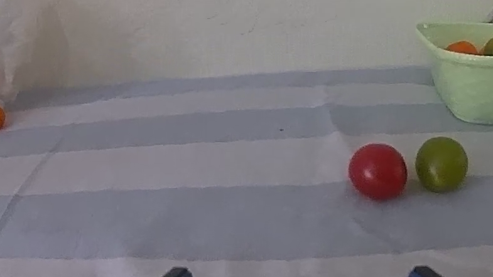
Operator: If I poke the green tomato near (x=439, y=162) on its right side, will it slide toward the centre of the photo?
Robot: Yes.
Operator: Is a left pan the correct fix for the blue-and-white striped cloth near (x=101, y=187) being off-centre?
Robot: Yes.
